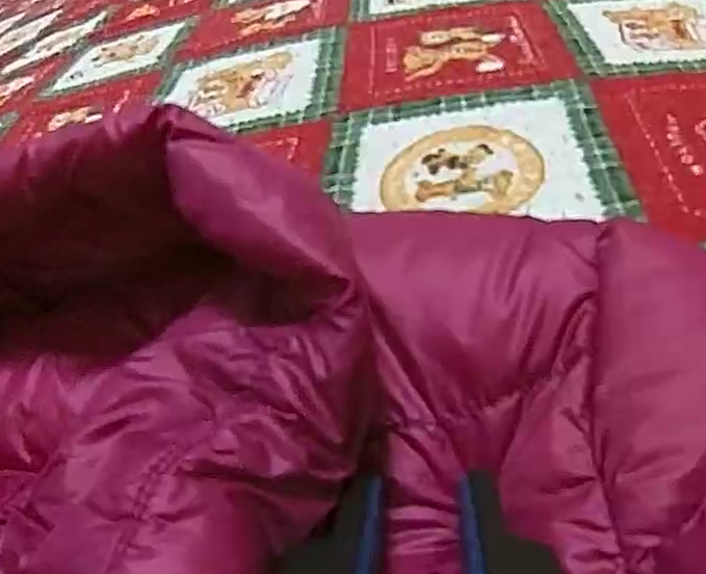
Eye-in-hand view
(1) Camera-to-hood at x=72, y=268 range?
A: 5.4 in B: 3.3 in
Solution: A
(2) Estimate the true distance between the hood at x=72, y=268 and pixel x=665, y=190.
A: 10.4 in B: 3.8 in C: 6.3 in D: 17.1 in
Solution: C
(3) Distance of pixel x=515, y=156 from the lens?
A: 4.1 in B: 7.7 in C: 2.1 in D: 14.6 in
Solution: B
